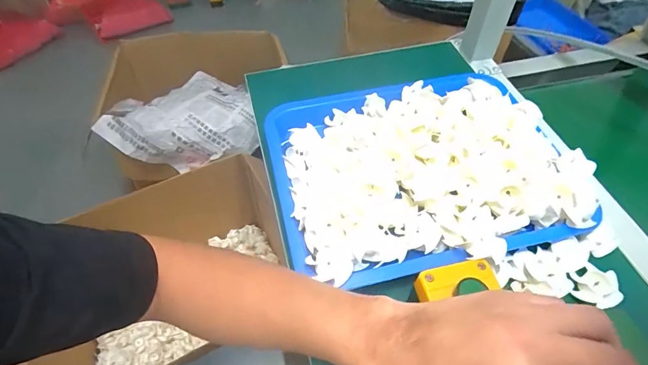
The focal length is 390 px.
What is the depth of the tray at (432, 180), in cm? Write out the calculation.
Opposite edges: (283, 220), (596, 165)
Real size ~ 35.9 cm
Size in the image = sqrt((596 - 283)**2 + (220 - 165)**2) = 318 px
Distance from the camera = focal length * real size / size in the image = 390 * 35.9 / 318 = 44.0 cm
